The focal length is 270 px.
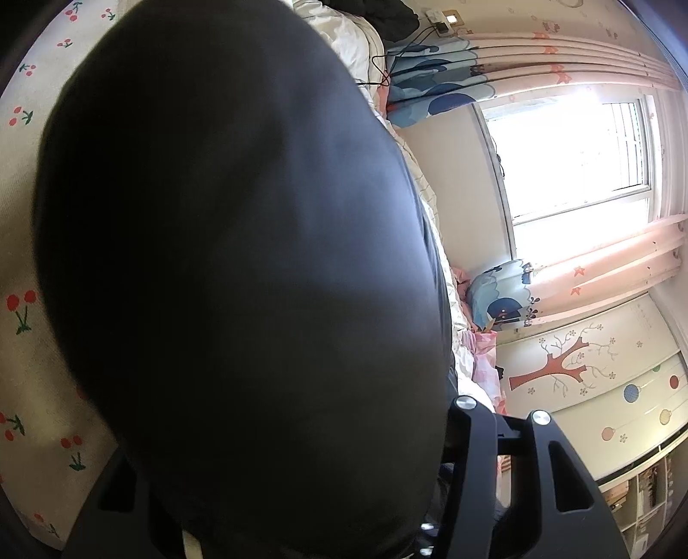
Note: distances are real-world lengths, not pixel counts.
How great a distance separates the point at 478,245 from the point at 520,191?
438mm

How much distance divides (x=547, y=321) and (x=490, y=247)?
74.5cm

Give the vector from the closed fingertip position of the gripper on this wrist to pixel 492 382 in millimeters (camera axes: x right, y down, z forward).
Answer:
(676, 392, 890)

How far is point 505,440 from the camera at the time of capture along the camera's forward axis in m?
0.064

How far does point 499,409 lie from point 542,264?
32.23 inches

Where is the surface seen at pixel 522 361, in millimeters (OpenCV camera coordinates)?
(1270, 520, 1531)

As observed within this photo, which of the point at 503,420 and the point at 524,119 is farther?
the point at 524,119

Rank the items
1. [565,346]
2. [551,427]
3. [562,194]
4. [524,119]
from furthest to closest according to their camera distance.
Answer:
[565,346]
[562,194]
[524,119]
[551,427]

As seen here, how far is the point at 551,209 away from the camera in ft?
3.944

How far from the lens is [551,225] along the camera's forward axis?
1203 mm

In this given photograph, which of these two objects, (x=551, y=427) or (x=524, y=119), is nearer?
(x=551, y=427)

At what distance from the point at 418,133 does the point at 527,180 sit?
2.462ft

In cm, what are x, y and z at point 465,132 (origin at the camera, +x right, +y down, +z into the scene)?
(51.8, -67.0, 90.4)

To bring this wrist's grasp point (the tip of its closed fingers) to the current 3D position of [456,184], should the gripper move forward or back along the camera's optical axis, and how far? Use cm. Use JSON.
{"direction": "forward", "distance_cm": 95.3}

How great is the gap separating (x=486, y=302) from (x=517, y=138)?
94.7cm

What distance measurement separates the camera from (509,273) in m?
1.252

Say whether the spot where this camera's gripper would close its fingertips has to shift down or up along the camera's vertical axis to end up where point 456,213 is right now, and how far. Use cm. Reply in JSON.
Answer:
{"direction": "up", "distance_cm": 40.3}

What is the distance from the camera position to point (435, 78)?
0.726 m

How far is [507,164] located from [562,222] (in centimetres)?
53.2

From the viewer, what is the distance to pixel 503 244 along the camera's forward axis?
4.096 feet

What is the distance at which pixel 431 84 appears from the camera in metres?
0.743

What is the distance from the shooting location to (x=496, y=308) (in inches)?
54.24

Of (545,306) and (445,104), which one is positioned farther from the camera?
(545,306)

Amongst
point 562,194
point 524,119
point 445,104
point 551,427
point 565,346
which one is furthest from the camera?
point 565,346

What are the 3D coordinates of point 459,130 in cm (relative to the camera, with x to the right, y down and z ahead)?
(48.9, -67.5, 90.4)

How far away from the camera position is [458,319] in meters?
1.019

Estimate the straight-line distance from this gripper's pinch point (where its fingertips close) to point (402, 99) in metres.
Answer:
1.047
